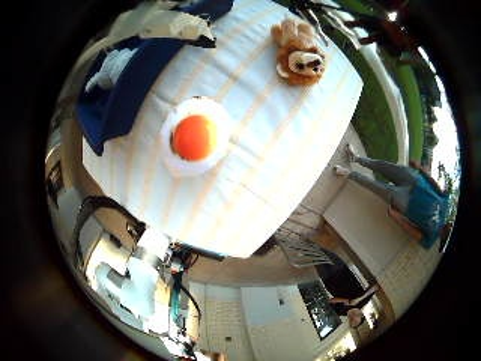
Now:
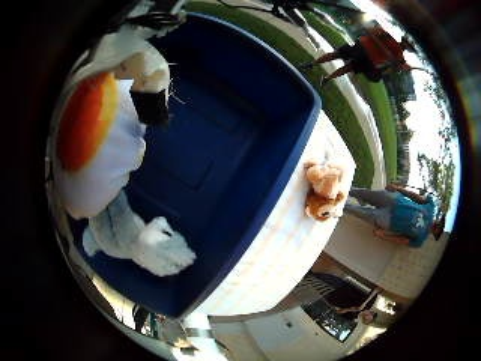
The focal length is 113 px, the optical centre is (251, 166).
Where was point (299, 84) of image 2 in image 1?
moved
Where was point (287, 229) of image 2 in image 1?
[254, 86]
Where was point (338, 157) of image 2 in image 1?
[329, 50]
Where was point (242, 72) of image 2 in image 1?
out of view
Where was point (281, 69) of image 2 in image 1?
moved
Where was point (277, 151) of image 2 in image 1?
out of view
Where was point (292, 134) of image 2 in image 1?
out of view
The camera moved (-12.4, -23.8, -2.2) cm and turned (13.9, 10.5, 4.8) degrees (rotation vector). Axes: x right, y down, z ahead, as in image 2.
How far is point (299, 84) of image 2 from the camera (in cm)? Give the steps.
Same point in image 1: it moved, so can't triangulate
Depth by eye: about 9.9 cm
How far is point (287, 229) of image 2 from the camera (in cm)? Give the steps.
Same point in image 1: (254, 86)
Lens distortion: too large to triangulate
Depth by eye: about 22.7 cm
